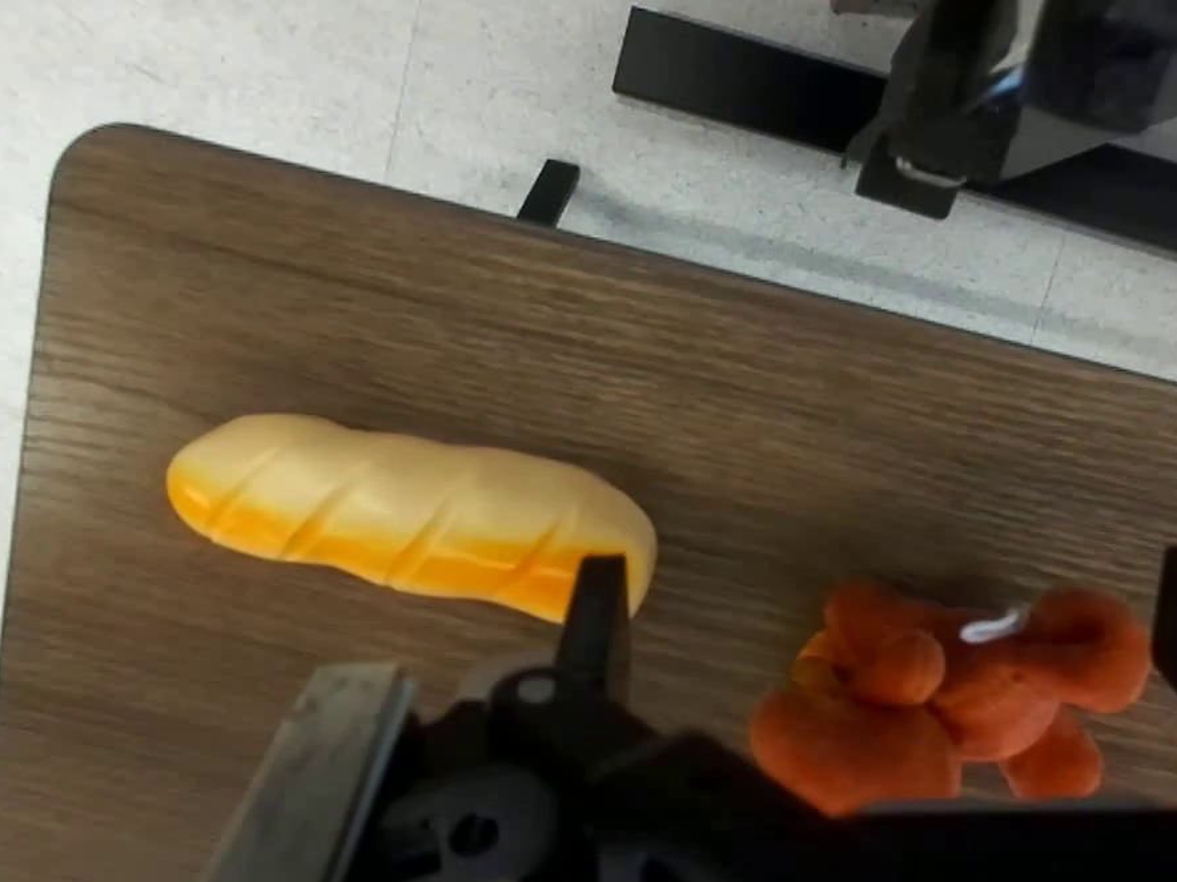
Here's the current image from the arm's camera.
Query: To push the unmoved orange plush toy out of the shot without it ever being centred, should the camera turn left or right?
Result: left
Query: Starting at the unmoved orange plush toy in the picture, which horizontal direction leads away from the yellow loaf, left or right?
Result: right
